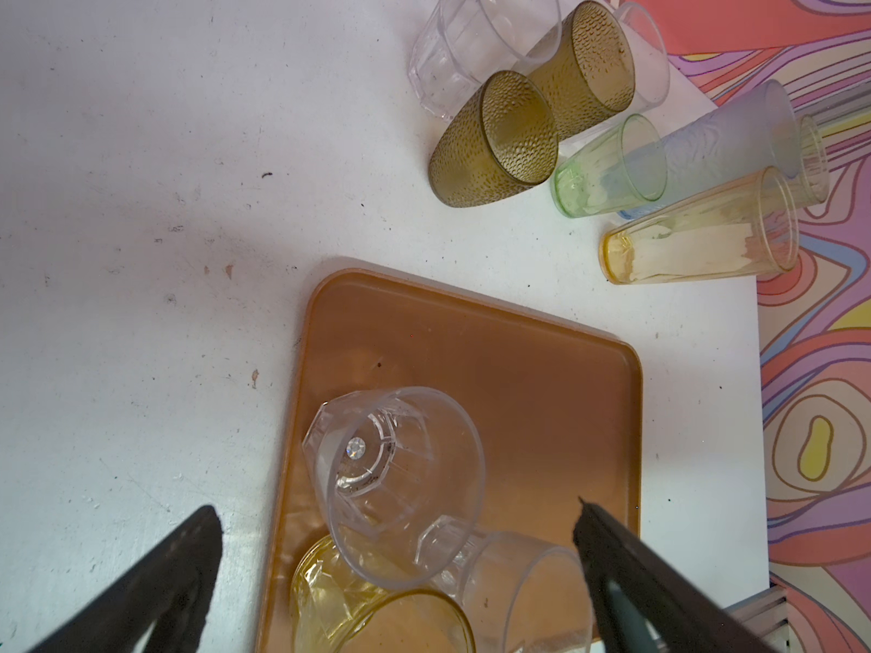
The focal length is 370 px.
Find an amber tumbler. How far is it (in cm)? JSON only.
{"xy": [495, 155], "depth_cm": 23.6}
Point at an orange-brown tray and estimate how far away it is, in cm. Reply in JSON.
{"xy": [545, 382], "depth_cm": 34.8}
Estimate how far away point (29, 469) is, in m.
0.18
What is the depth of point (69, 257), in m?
0.19
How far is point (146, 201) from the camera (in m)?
0.21
